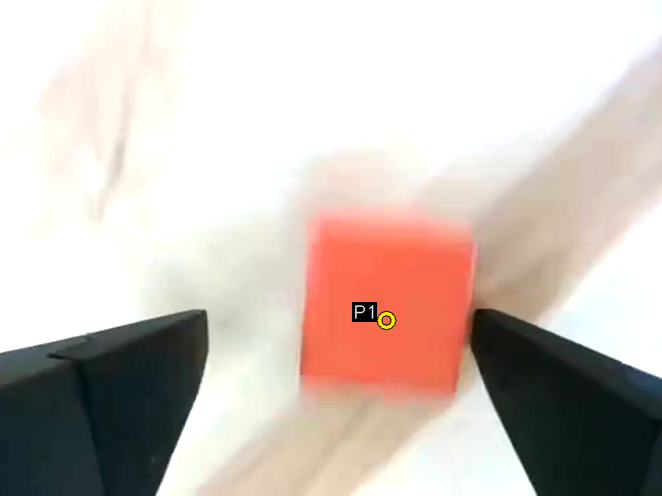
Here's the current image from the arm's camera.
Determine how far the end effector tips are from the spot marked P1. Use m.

0.017 metres

